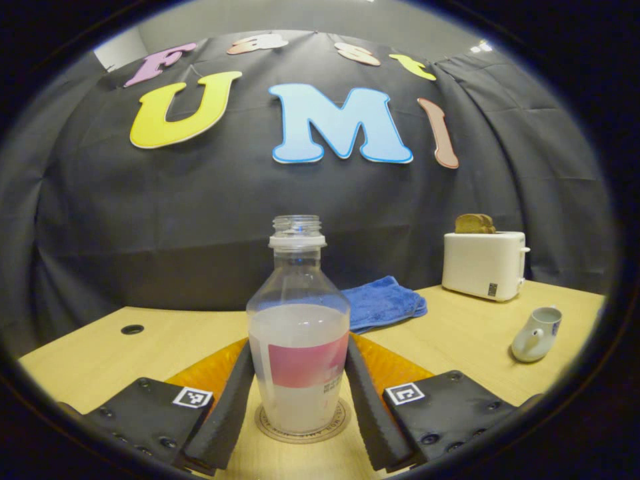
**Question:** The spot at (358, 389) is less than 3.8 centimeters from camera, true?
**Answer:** no

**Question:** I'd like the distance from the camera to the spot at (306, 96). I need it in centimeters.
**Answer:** 48.7 centimeters

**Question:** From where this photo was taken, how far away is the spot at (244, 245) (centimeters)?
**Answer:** 46.2 centimeters

